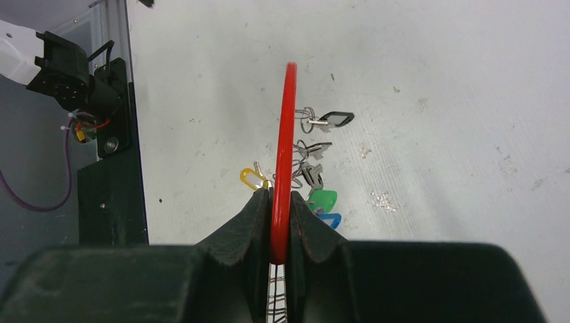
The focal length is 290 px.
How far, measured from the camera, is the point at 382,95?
0.401 meters

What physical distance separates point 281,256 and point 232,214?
0.324m

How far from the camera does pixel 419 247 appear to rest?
34 mm

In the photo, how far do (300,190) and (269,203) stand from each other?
267mm

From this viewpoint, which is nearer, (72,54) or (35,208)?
(72,54)

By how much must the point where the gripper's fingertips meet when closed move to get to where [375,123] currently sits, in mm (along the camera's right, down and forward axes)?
(128, -69, 244)

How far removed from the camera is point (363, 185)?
37.6cm

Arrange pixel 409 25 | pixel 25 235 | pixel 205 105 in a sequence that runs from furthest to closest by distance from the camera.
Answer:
pixel 25 235
pixel 205 105
pixel 409 25

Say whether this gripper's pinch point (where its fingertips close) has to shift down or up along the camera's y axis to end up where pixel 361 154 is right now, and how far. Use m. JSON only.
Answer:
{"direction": "up", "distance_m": 0.027}

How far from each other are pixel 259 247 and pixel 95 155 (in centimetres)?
55.4

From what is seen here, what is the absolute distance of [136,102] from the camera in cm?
53.7

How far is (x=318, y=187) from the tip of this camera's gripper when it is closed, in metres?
0.248

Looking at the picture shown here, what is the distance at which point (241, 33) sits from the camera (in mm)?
504

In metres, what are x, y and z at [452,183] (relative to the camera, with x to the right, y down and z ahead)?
(0.202, 0.027, 0.346)

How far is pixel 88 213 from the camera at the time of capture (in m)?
0.496

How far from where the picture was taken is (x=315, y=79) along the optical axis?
0.438 metres

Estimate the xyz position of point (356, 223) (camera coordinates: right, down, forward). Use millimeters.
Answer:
(92, 79, 366)

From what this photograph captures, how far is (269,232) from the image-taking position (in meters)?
0.109

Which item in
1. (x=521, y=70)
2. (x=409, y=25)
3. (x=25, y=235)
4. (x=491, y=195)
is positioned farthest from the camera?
(x=25, y=235)

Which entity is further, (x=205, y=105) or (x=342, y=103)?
(x=205, y=105)

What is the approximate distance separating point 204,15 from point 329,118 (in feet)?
1.077

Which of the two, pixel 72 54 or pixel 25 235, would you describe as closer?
pixel 72 54

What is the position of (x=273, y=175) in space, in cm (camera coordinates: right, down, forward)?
(-1.4, 2.0, 41.5)

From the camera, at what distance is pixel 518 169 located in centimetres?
33.0

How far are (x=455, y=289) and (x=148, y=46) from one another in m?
0.649

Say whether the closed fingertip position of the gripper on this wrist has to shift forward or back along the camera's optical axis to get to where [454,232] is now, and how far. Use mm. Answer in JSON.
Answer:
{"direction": "forward", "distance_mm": 183}

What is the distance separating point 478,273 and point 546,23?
0.491m
